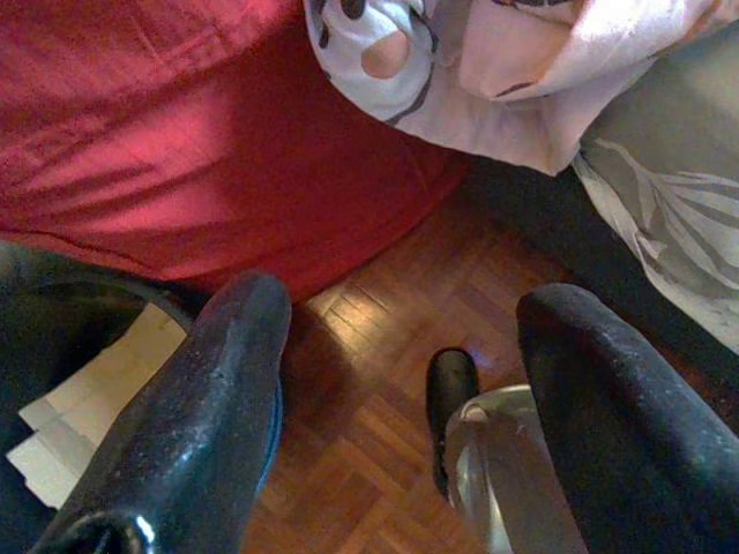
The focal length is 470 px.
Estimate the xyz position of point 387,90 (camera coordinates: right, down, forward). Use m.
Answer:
(0.012, -0.110, 0.273)

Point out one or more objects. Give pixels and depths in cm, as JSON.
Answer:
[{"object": "wooden floor", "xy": [382, 346], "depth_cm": 64.0}]

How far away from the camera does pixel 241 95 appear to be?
0.898ft

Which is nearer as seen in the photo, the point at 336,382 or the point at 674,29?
the point at 674,29

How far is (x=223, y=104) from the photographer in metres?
0.27

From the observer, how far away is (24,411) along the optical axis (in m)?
0.50

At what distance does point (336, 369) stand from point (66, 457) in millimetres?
325

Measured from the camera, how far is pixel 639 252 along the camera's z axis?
15.19 inches

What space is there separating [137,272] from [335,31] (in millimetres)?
254

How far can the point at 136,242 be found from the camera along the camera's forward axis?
33.2 cm

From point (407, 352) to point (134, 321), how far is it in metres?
0.34

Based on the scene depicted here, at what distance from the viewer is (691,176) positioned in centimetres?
29.2

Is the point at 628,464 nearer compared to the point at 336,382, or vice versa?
the point at 628,464

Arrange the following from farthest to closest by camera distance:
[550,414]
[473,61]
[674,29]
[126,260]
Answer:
[126,260] → [473,61] → [674,29] → [550,414]

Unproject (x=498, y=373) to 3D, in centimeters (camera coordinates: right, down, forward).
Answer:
(17.5, 12.9, 62.1)

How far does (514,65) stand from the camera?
0.743 feet

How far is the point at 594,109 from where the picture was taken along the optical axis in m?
0.26

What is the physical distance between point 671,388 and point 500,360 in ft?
1.92
